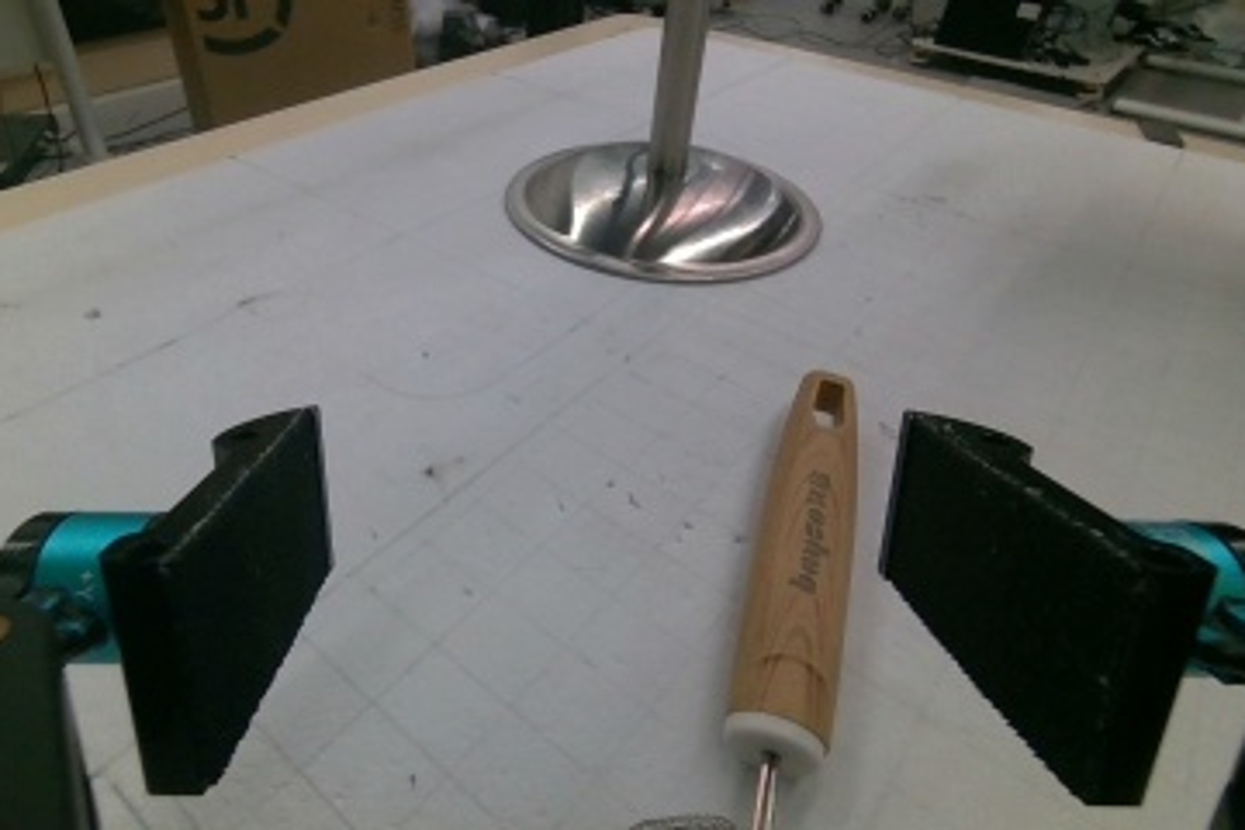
Input: What gripper opening do I need for the handle seen at x=790, y=648?
Output: approx. 2.3 cm
Input: How far is the handle seen at x=790, y=648 from where the picture was taken?
Output: approx. 16.1 cm
